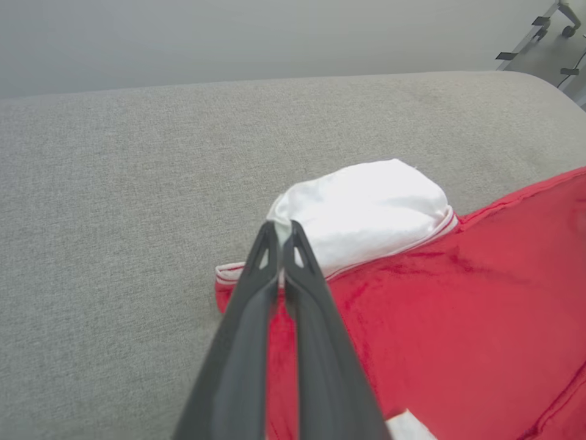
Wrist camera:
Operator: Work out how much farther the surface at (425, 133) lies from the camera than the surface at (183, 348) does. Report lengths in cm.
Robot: about 16.4 cm
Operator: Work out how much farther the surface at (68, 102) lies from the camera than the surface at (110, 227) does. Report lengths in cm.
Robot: about 5.4 cm
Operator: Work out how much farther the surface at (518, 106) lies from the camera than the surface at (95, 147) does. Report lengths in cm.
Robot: about 20.7 cm
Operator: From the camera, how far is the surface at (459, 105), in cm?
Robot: about 40.4 cm
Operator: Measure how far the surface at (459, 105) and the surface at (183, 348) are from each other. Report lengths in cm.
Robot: about 43.2 cm
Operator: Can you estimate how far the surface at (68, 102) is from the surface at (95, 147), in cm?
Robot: about 7.2 cm
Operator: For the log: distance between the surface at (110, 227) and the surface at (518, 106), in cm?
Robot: about 54.6 cm
